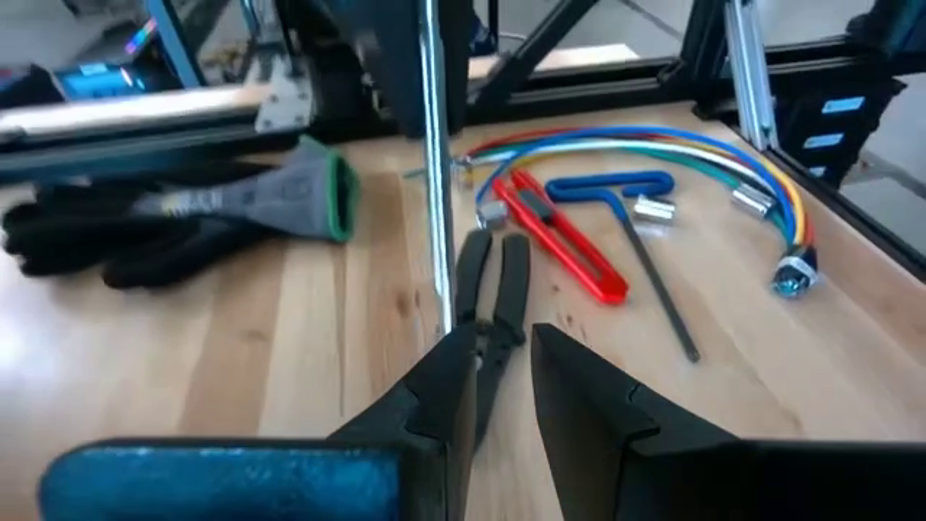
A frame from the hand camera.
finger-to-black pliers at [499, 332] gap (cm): 16.1
